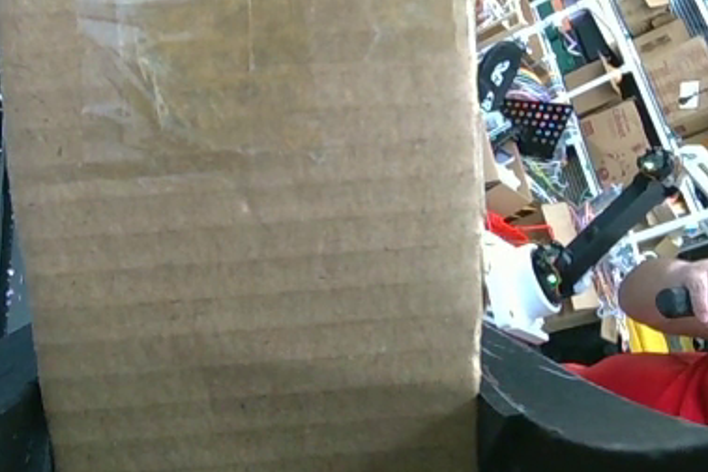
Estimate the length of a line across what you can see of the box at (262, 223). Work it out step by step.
Actual size ~ 5.2 cm
Opposite edges: (23, 248), (479, 201)
Size in pixels = sqrt((479 - 23)**2 + (248 - 201)**2) = 458 px
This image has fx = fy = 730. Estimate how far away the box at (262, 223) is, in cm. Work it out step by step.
Depth = focal length * actual size / size in pixels = 730 * 5.2 / 458 = 8.3 cm
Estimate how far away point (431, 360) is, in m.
0.085
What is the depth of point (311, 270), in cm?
8.4
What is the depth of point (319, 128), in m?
0.082
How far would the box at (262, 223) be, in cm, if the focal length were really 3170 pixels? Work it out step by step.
Depth = focal length * actual size / size in pixels = 3170 * 5.2 / 458 = 36.0 cm
